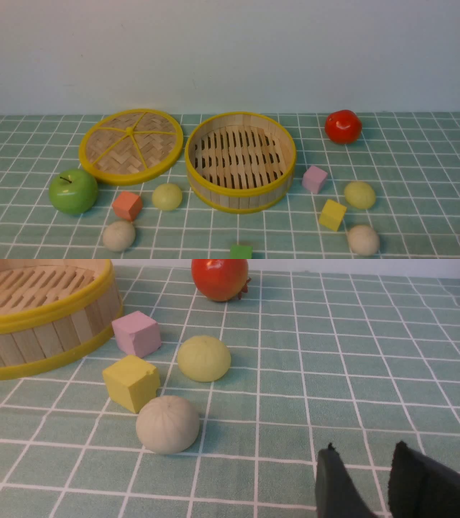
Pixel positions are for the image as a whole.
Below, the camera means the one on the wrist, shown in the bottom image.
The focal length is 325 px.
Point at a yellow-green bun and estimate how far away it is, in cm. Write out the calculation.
Pixel: (204, 358)
Edges: (177, 358), (231, 358)
Size in pixels = 231 - 177 = 54 px
Actual size: about 5.6 cm
Distance = focal length * actual size / size in pixels = 325 * 5.6 / 54 = 33.7 cm
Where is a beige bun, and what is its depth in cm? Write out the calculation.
Pixel: (168, 429)
Edges: (135, 425), (199, 425)
Size in pixels = 199 - 135 = 64 px
Actual size: about 5.2 cm
Distance = focal length * actual size / size in pixels = 325 * 5.2 / 64 = 26.4 cm
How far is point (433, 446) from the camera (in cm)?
28.8
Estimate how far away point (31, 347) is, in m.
0.333
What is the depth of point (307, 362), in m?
0.373
